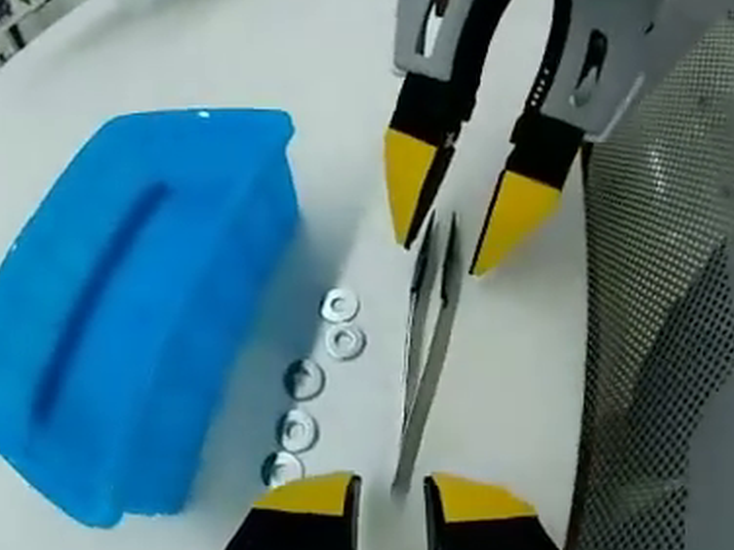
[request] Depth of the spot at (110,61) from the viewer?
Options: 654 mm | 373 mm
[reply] 373 mm
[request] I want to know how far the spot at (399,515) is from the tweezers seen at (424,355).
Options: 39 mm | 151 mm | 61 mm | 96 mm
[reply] 61 mm
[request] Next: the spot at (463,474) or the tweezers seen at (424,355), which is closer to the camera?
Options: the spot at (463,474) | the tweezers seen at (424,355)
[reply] the spot at (463,474)
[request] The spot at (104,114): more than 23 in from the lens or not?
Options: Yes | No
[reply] No
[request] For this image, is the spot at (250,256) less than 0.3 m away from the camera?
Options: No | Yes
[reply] Yes
